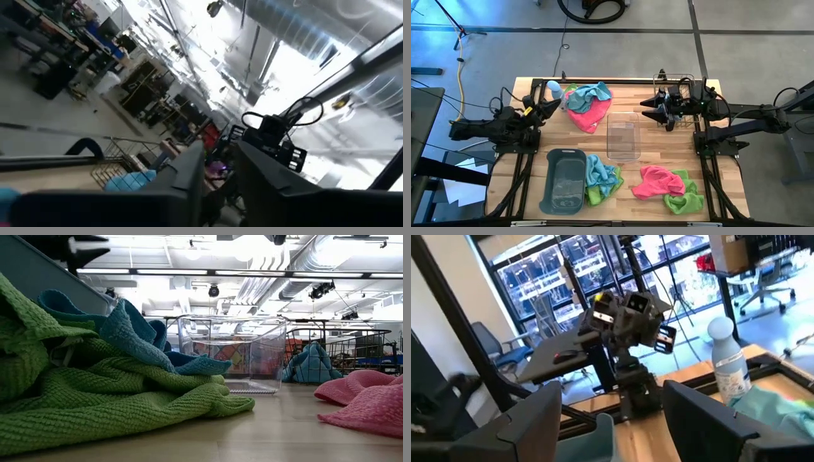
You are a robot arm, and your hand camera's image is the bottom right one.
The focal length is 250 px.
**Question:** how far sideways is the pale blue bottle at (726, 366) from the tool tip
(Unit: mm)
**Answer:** right 249 millimeters

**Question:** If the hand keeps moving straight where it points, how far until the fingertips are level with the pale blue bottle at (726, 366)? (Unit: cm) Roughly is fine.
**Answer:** 34 centimeters

